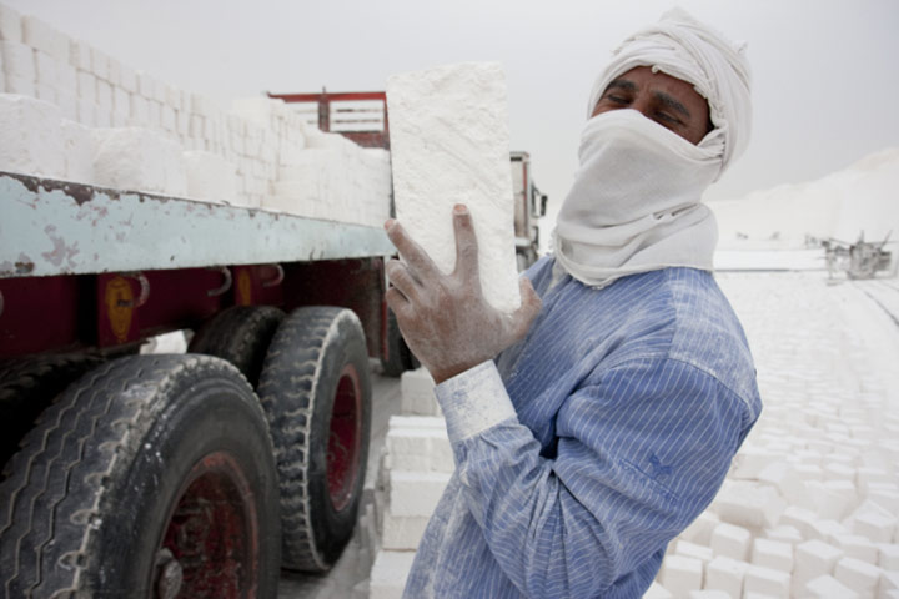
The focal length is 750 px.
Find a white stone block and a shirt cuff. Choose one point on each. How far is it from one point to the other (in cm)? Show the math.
White stone block: at (457, 167), depth ≈ 85.6 cm
Shirt cuff: at (473, 401), depth ≈ 78.2 cm
Difference in the image plane ≈ 25.6 cm
Depth difference = 85.6 − 78.2 = 7.4 cm
Total distance = √(difference in the image plane² + depth difference²) = √(25.6² + 7.4²) = 26.6 cm
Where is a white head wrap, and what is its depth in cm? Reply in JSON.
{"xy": [654, 161], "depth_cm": 86.6}
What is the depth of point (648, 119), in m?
0.862
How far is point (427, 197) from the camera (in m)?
0.859
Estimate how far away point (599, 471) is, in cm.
72.3
